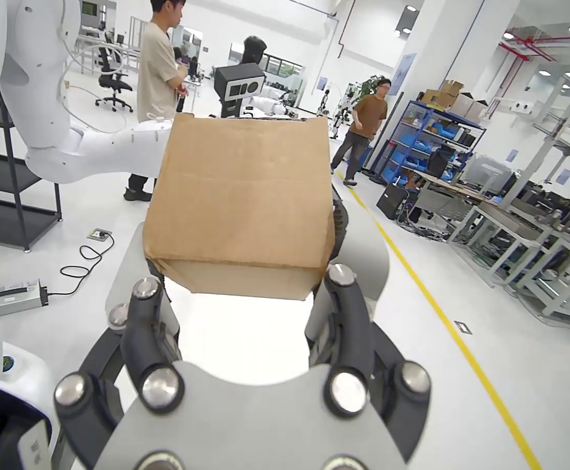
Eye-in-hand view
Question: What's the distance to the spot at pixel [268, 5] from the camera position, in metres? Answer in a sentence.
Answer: The distance between the lens and the spot at pixel [268, 5] is 5.326 m.

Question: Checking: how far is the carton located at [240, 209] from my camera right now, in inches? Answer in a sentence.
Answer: The distance between the lens and the carton located at [240, 209] is 4.2 in.

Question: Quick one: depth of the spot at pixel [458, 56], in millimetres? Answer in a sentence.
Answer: The spot at pixel [458, 56] appears at a camera distance of 4014 mm.

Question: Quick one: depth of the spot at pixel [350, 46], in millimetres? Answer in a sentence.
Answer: In camera coordinates, the spot at pixel [350, 46] has a depth of 5976 mm.

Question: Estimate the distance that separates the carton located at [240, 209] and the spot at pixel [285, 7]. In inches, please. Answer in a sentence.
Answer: The 3D distance between the carton located at [240, 209] and the spot at pixel [285, 7] comes to 297.5 in.

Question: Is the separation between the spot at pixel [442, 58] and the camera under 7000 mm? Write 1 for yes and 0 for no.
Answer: 1

